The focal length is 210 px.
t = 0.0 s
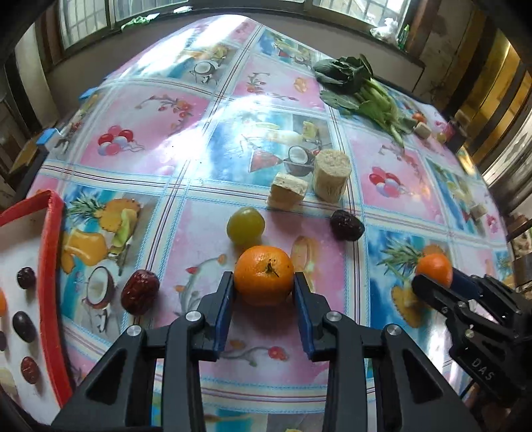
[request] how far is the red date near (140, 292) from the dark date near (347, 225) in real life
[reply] about 0.143 meters
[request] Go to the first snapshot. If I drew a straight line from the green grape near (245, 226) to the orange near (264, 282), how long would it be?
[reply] about 0.041 meters
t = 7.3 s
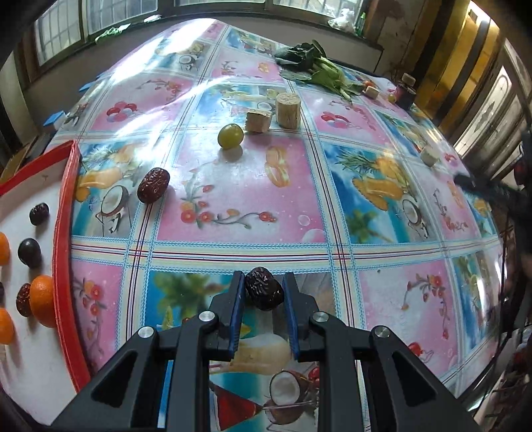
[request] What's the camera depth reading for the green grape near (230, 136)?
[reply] about 0.173 meters
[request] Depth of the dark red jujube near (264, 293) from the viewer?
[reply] about 0.110 meters
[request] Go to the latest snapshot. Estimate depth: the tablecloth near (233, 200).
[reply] about 0.158 meters
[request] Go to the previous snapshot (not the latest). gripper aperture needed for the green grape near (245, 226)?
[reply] about 0.025 meters
